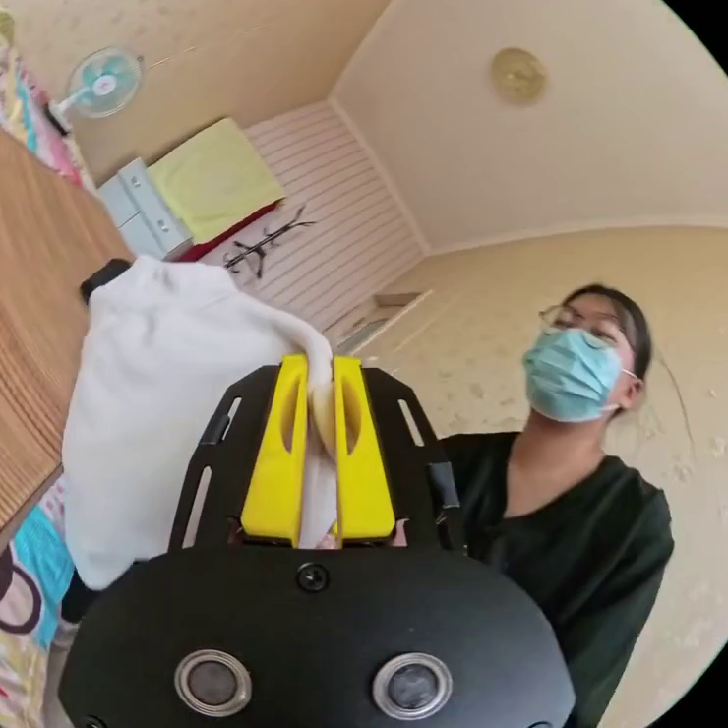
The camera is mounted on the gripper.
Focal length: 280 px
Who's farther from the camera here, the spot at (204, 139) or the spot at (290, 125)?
The spot at (290, 125)
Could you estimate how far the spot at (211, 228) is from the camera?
2.06m
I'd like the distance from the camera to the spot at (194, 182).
1.86m
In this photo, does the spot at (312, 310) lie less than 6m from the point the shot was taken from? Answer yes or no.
Yes
